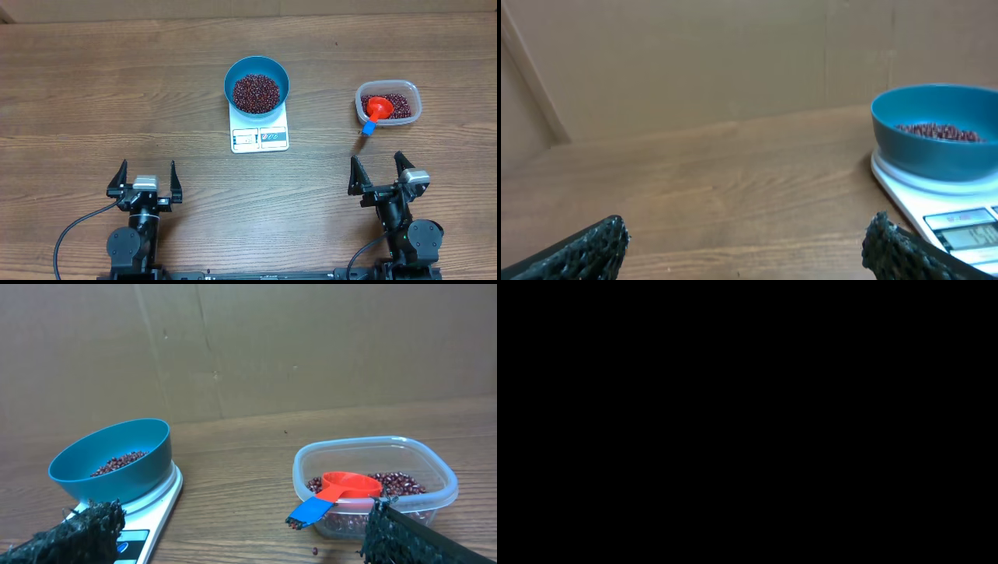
Q1. Is the teal bowl @ (936, 144) right of the gripper or left of it?
A1. right

Q2. Is the white scale @ (959, 214) right of the gripper or left of it?
A2. right

Q3. Along the gripper's pointing direction, how far is the fingertip plane from the teal bowl @ (936, 144)? (in metres)
A3. 0.156

Q4. What advance is still needed to bring the fingertips level with the white scale @ (959, 214)? (in metres)
A4. 0.132

